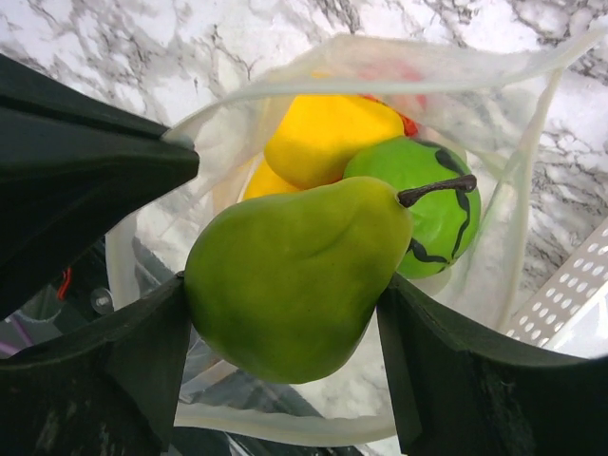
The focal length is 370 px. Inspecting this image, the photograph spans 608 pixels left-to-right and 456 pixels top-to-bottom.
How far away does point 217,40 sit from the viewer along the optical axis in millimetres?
350

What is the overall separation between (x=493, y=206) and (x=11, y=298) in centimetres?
31.8

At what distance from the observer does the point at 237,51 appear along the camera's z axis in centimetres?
34.7

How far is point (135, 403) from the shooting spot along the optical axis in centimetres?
8.4

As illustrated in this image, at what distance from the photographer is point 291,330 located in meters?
0.111

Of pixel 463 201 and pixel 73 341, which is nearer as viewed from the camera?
pixel 73 341

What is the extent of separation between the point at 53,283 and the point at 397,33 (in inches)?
17.62

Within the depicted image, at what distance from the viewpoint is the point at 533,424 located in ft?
0.166

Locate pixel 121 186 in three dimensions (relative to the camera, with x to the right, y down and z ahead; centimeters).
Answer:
(-5.3, -1.3, 10.6)

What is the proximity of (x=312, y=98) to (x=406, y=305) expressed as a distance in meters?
0.160

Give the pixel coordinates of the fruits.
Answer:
[328, 132]

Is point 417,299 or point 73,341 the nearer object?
point 73,341

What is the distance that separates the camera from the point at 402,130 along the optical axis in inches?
9.28

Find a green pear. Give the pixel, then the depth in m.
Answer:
[294, 266], 0.110 m

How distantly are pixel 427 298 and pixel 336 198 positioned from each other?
40 mm

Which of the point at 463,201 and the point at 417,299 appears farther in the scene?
the point at 463,201

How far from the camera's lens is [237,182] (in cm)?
36.1

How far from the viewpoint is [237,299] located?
11.2cm

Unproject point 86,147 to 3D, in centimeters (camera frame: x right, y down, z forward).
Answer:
(-5.2, -1.9, 8.6)
